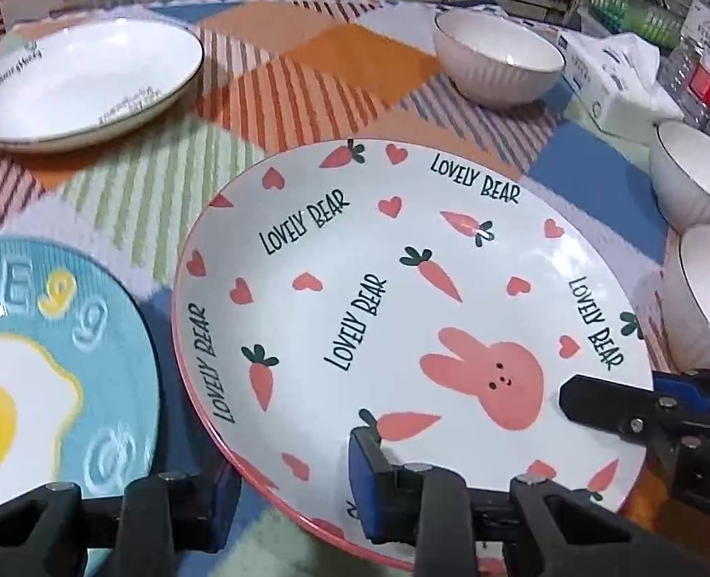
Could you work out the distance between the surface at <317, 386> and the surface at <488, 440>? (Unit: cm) 6.8 cm
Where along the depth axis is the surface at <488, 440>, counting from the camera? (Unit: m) 0.186 m
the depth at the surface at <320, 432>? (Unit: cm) 17.0 cm
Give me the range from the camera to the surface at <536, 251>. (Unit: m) 0.242 m
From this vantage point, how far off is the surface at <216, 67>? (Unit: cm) 41.7 cm
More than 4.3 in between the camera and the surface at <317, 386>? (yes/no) yes
